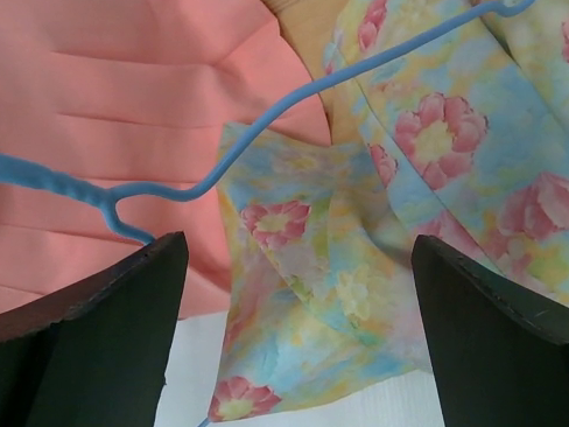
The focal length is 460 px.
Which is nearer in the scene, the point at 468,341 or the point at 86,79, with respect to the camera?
the point at 468,341

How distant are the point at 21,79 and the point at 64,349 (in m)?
0.33

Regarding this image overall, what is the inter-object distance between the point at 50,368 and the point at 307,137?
280 millimetres

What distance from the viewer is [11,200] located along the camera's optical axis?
315mm

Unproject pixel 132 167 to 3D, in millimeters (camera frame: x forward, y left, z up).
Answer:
(362, 119, 35)

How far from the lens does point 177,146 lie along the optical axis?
1.209 ft

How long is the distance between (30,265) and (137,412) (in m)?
0.26

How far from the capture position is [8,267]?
12.61 inches

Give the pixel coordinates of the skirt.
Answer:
[479, 158]

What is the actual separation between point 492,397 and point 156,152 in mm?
320

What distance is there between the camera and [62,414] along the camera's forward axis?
7.9cm

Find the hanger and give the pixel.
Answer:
(36, 177)

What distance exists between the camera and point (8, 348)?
0.06 metres

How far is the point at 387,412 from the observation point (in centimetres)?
35.3

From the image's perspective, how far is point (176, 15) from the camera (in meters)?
0.37

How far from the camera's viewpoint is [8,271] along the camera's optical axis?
32.1 cm

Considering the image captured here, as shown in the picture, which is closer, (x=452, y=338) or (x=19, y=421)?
(x=19, y=421)

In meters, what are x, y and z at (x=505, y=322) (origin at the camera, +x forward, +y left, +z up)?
(0.087, -0.043, -0.021)
